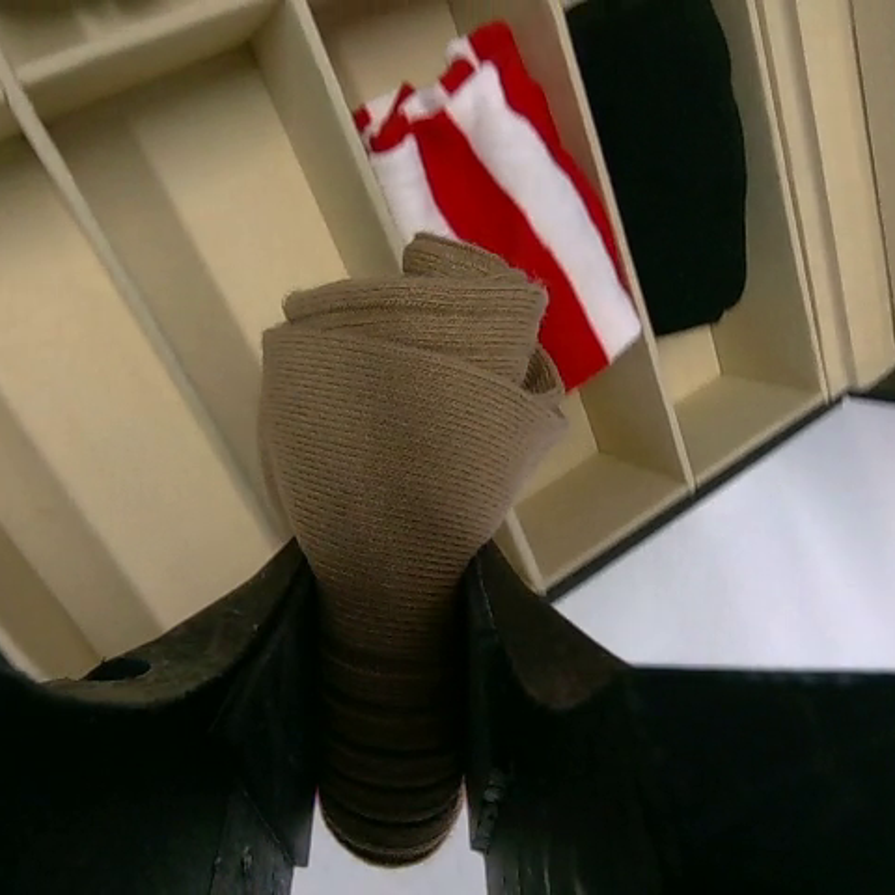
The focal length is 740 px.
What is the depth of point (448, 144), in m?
0.16
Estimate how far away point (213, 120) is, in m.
0.18
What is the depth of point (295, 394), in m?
0.11
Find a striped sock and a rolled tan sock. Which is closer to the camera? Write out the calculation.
Striped sock: pixel (511, 206), depth ≈ 16.6 cm
Rolled tan sock: pixel (399, 411), depth ≈ 10.4 cm
Compare the depths: 10.4 < 16.6
Closer to the camera: rolled tan sock
